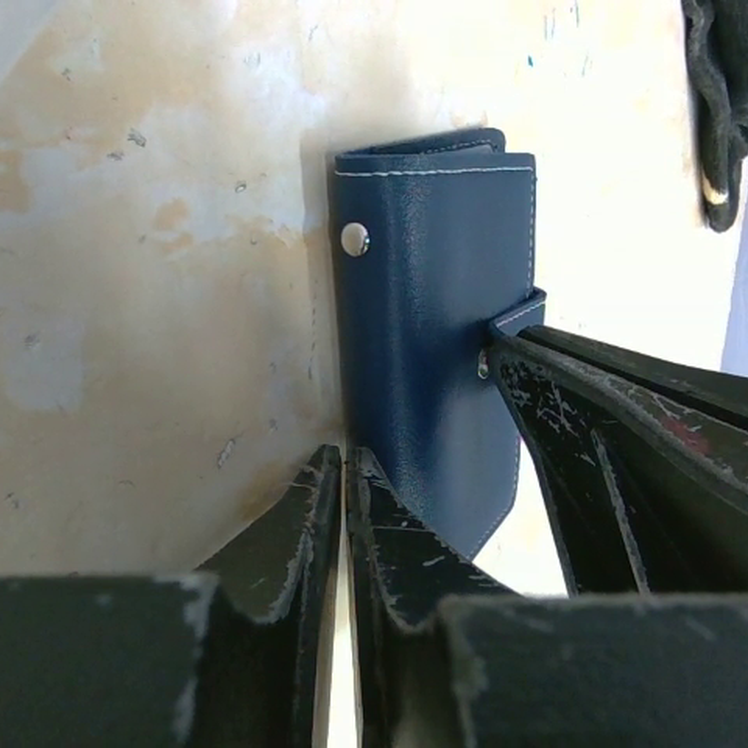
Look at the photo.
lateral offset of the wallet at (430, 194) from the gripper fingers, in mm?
19 to the right
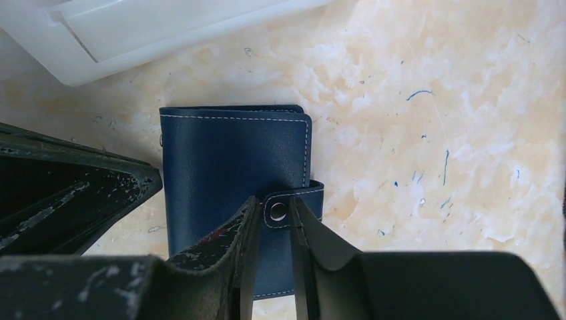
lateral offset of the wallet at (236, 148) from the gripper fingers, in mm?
19 to the left
